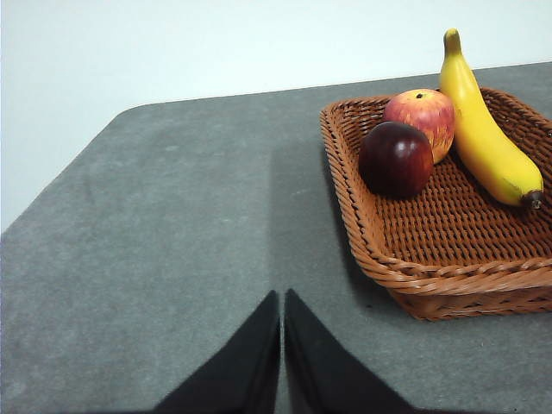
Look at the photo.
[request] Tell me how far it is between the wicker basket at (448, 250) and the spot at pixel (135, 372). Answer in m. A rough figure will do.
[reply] 0.23 metres
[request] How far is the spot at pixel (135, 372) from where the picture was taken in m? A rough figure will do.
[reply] 0.24 metres
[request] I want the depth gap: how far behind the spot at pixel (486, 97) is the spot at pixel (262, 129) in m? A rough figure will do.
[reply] 0.14 metres
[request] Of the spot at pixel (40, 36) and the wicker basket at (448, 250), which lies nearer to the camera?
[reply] The wicker basket at (448, 250)
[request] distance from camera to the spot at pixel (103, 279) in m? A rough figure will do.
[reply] 0.32 metres
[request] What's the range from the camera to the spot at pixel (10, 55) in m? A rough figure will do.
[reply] 0.65 metres
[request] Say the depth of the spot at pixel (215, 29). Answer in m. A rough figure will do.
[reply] 0.65 metres
